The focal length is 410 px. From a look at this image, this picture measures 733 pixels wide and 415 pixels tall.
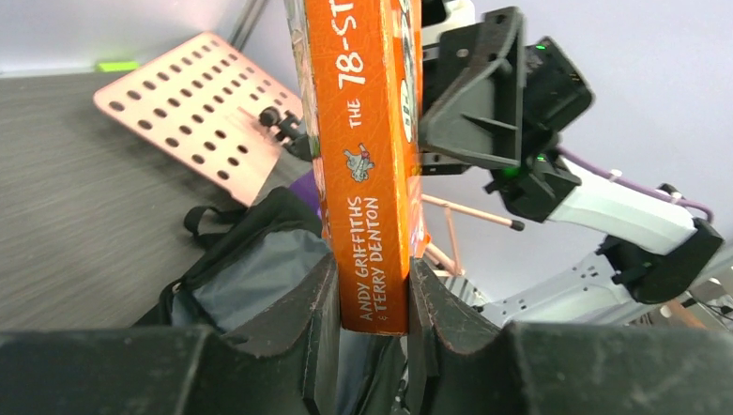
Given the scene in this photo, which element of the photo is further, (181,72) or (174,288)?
(181,72)

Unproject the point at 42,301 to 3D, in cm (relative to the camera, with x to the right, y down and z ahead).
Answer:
(-33.6, 9.8, 42.7)

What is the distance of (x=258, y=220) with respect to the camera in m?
0.53

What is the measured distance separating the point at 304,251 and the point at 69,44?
51.4cm

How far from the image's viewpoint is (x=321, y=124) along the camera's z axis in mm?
118

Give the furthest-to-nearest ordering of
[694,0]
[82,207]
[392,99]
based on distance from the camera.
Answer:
[694,0]
[82,207]
[392,99]

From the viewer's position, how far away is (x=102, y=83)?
2.230 feet

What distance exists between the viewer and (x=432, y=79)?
0.29 metres

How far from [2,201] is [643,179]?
96.7cm

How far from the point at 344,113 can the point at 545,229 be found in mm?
826

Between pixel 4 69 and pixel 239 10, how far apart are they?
466 mm

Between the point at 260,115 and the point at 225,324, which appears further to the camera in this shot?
the point at 260,115

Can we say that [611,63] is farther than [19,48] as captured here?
Yes

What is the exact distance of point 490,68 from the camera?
23.5 cm

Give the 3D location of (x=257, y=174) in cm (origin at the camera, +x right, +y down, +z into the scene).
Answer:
(-18.5, -5.7, 69.6)

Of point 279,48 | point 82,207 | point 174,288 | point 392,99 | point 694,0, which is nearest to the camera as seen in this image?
point 392,99

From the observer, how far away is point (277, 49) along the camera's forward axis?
3.093 ft

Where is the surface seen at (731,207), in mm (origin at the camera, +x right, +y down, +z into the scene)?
(649, 1, 693)

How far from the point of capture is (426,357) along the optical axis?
7.4cm

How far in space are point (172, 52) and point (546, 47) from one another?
685mm

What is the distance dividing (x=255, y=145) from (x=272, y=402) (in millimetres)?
725

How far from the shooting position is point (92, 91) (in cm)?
65.5

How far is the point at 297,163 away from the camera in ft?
2.83
